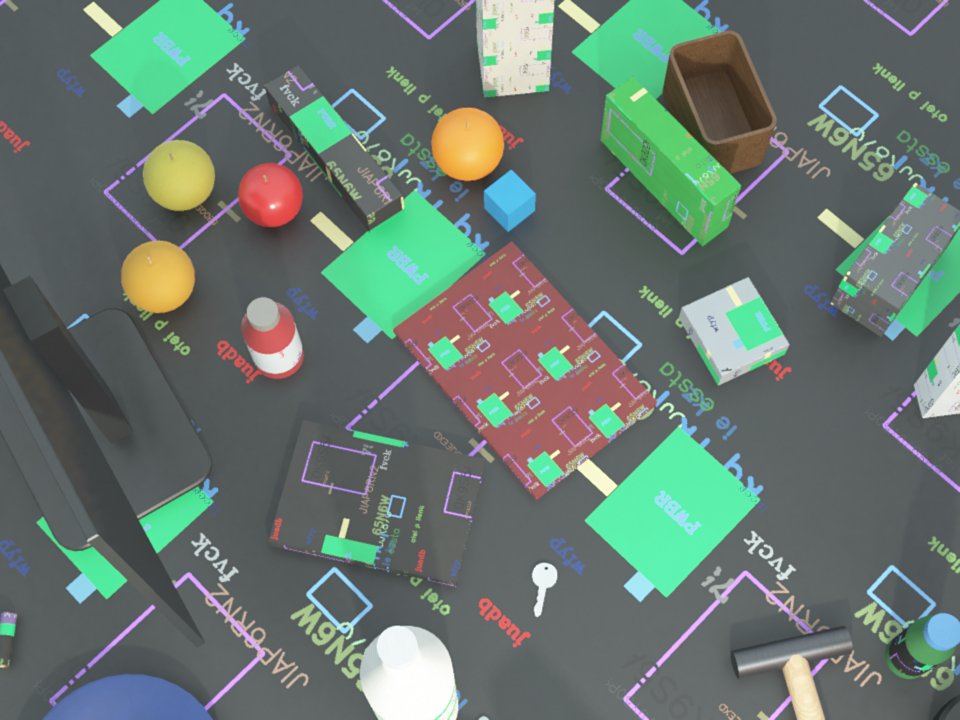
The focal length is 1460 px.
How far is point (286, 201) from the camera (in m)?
1.51
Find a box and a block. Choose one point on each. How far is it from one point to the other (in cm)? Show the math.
Box: at (897, 259), depth ≈ 145.6 cm
Block: at (509, 200), depth ≈ 152.4 cm
Difference in the image plane ≈ 39.1 cm
Depth difference = 152.4 − 145.6 = 6.8 cm
Straight-line distance = √(difference in the image plane² + depth difference²) = √(39.1² + 6.8²) = 39.7 cm
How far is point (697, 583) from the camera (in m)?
1.41
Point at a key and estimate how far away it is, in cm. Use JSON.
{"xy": [543, 583], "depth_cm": 141.0}
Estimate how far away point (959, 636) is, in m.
1.26
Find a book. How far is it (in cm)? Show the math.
Position in the image: (378, 503)
Edge pixels: (286, 481), (470, 522)
Apparent size = √((470 − 286)² + (522 − 481)²) = 189 px
Actual size ≈ 18.6 cm
Distance from the camera = focal length × actual size / apparent size = 1460 × 18.6 / 189 = 143.7 cm
